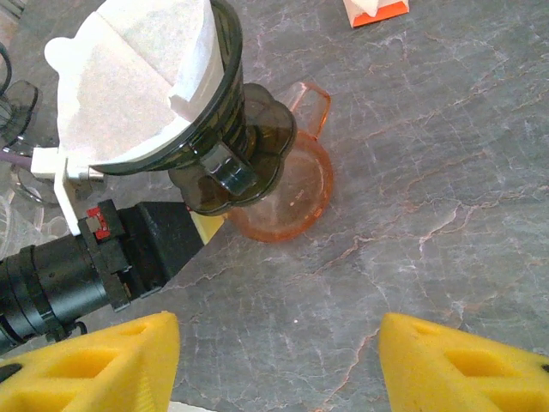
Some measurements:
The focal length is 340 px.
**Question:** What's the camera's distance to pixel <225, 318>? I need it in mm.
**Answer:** 290

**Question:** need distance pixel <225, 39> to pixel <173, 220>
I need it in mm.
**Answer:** 135

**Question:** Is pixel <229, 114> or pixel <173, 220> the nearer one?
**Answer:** pixel <229, 114>

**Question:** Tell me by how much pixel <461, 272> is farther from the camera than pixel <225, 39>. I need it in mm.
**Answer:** 81

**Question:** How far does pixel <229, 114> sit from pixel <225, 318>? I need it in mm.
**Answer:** 196

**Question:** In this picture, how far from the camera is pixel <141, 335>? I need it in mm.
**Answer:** 76

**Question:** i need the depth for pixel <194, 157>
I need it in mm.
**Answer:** 159

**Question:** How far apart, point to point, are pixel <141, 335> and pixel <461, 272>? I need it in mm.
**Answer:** 220

